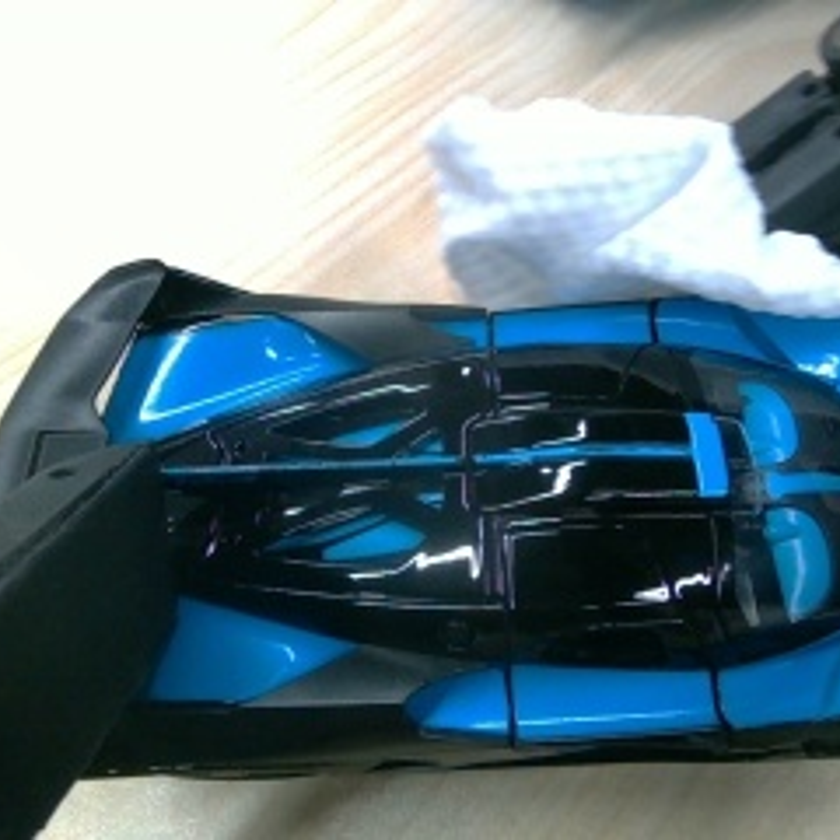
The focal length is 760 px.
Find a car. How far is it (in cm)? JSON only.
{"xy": [540, 516], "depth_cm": 8.5}
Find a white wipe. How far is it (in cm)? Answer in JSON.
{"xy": [600, 201], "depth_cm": 10.6}
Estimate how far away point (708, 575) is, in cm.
8.4
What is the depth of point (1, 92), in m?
0.181
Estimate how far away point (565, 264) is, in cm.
10.3
